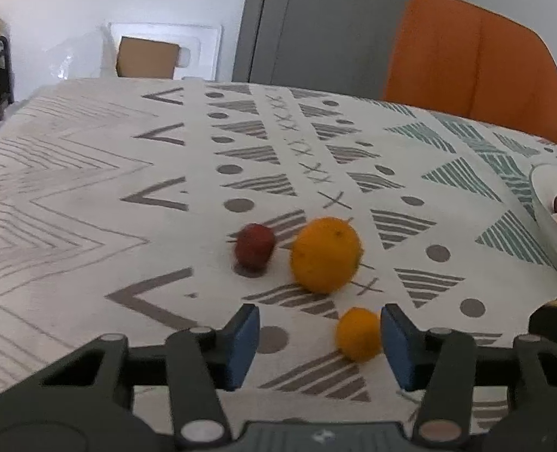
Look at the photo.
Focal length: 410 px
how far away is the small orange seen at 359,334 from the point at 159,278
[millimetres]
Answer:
about 101 mm
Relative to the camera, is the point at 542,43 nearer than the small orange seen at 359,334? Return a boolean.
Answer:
false
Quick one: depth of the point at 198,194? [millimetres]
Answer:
about 255 mm
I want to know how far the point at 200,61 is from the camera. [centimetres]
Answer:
about 150.4 cm
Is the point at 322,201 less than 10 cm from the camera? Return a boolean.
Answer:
false
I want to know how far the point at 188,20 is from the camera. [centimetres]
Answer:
about 141.6 cm
